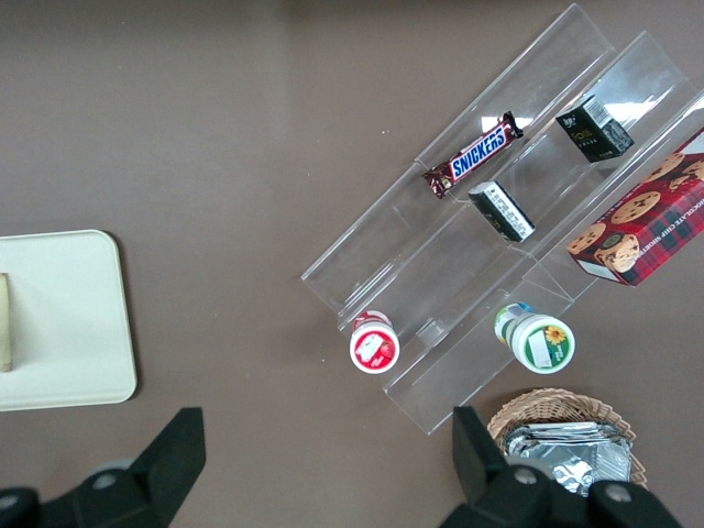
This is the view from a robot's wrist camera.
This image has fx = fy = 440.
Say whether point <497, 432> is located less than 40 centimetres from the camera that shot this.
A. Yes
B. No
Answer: B. No
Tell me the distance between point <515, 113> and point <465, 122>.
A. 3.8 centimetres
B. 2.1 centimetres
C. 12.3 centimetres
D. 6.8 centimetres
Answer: D. 6.8 centimetres
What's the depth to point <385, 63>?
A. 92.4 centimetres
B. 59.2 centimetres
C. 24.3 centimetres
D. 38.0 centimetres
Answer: B. 59.2 centimetres
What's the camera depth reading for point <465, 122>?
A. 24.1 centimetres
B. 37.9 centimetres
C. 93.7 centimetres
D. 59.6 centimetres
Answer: D. 59.6 centimetres
